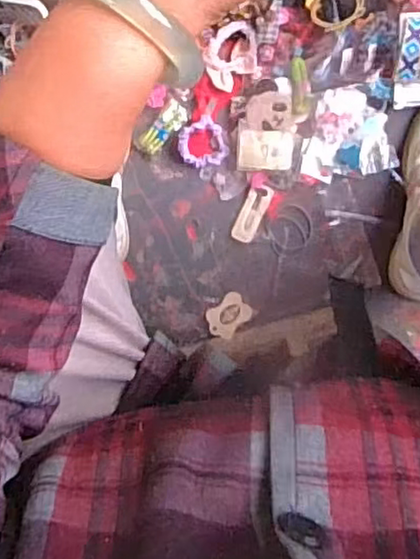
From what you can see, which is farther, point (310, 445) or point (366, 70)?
point (366, 70)

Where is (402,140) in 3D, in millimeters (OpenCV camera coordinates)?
(238, -174, 775)

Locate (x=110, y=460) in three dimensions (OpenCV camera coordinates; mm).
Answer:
(-45, 80, 294)

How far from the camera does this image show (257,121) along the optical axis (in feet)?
2.473

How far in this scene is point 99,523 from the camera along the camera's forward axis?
265mm

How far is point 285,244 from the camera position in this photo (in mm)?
809

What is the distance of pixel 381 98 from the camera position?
72.4 centimetres

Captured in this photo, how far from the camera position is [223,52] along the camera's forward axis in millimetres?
744

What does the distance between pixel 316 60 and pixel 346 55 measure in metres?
0.042

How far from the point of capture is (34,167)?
253mm

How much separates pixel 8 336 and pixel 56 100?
108 millimetres

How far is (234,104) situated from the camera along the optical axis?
762 mm

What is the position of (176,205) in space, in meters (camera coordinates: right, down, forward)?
(-0.044, -0.097, 0.805)

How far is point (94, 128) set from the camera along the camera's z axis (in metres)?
0.261

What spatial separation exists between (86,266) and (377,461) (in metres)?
0.154

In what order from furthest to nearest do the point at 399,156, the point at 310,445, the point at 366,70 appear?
the point at 399,156
the point at 366,70
the point at 310,445

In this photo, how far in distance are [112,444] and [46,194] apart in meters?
0.121

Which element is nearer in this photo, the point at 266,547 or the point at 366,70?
the point at 266,547

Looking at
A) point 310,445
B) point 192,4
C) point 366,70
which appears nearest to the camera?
point 192,4

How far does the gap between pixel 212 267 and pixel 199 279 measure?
0.077 feet

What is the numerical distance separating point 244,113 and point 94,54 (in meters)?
0.535

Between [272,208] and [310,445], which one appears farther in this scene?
[272,208]

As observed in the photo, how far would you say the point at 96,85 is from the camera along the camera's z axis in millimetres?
249
